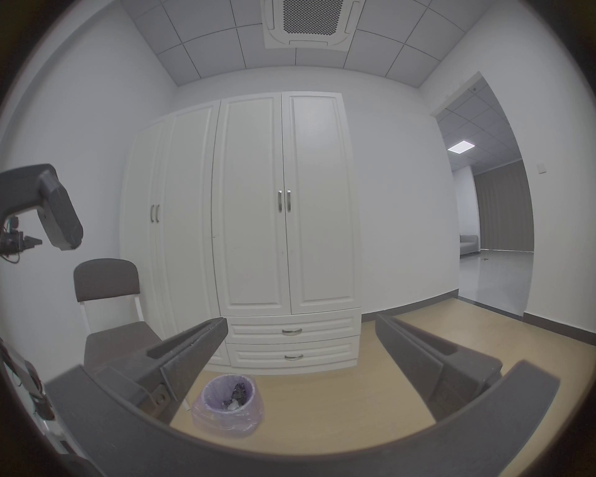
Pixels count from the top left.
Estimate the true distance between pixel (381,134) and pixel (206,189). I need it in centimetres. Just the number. 174.2
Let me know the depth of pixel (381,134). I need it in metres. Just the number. 1.417
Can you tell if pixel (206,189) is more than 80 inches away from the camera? No.
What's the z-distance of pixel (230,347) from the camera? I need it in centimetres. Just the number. 80.0
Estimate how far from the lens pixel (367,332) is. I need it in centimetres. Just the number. 123.3
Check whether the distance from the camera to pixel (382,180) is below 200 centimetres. Yes.
